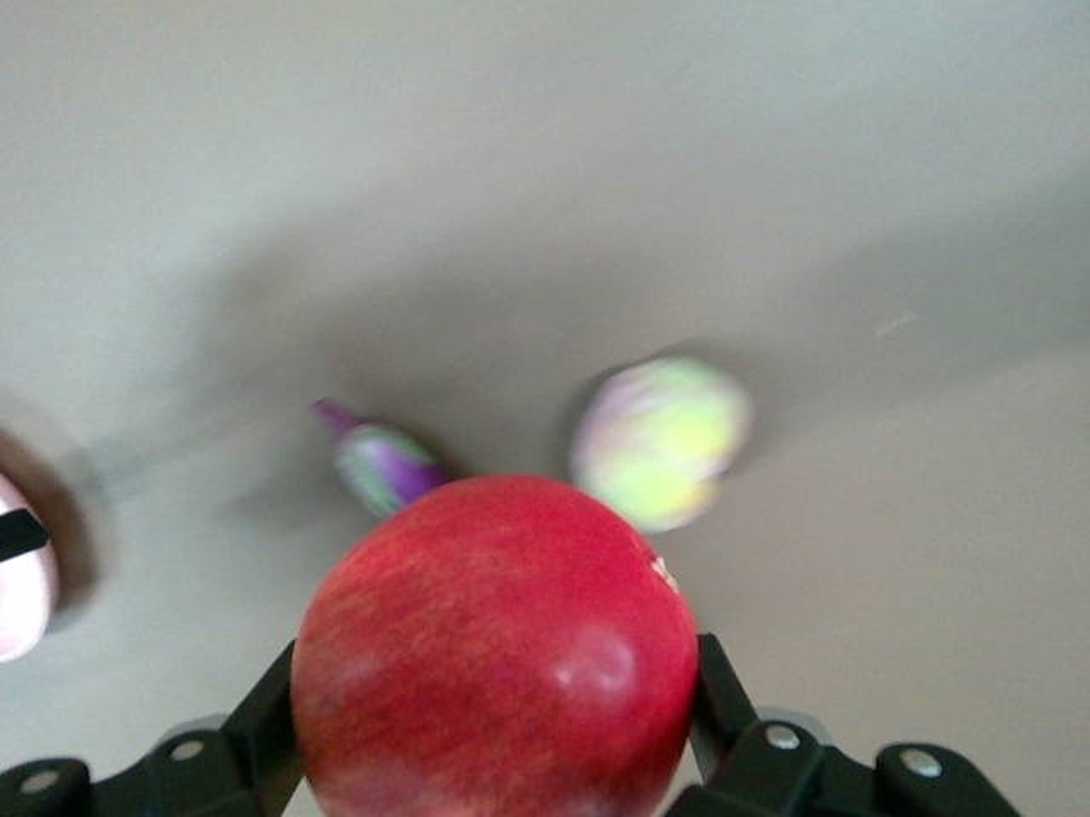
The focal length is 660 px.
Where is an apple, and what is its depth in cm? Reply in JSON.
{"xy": [494, 662], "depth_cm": 10.7}
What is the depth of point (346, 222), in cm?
33.9
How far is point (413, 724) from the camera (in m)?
0.11
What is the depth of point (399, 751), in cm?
10.6
